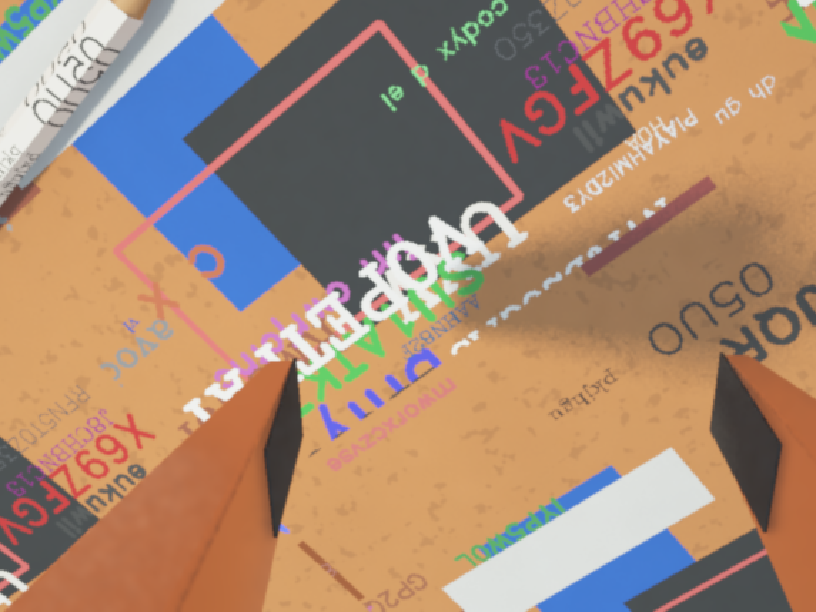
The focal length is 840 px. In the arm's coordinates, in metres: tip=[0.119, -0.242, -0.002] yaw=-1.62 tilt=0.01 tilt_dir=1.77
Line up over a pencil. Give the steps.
Pencil: pixel (23, 139)
Going straight down, the gripper lands at: (494, 300)
Error right in the image ≈ -0.095 m
Error up in the image ≈ 0.041 m
Image right, in the arm's axes = (cos(yaw), sin(yaw)) = (cos(-1.62), sin(-1.62)) = (-0.049, -0.999)
Image up, in the arm's axes = (-sin(yaw), cos(yaw)) = (0.999, -0.049)
Move = error right * image right + error up * image up = -0.095 * (-0.049, -0.999) + 0.041 * (0.999, -0.049) = (0.046, 0.093) m
New position = tip + move = (0.119, -0.242) + (0.046, 0.093) = (0.165, -0.149) m
Distance to move = sqrt(0.046^2 + 0.093^2) = 0.104 m
Already lined up (within 0.02 m)? 0.104 >= 0.02, so no
